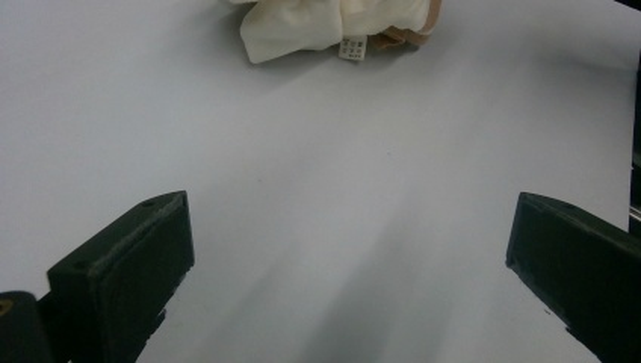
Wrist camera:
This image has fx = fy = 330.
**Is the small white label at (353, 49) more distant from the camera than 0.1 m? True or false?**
True.

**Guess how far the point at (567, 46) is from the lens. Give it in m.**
~0.308 m.

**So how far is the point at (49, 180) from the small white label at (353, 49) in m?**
~0.186 m.

